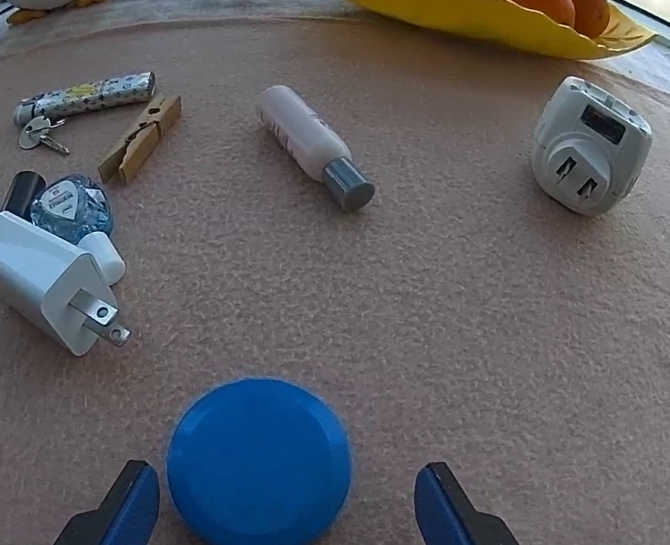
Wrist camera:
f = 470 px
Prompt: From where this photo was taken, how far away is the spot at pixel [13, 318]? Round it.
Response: It's about 6 inches away.

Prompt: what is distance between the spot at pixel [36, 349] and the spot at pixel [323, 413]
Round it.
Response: My estimate is 4 inches.

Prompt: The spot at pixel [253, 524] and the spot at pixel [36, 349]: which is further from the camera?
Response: The spot at pixel [36, 349] is farther.

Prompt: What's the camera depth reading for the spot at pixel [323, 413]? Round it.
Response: Roughly 5 inches from the viewpoint.

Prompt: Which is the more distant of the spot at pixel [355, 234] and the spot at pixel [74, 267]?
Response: It would be the spot at pixel [355, 234].

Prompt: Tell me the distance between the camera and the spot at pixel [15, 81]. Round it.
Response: That's 10 inches.

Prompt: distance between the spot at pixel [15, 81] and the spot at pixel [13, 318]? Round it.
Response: 8 inches or so.

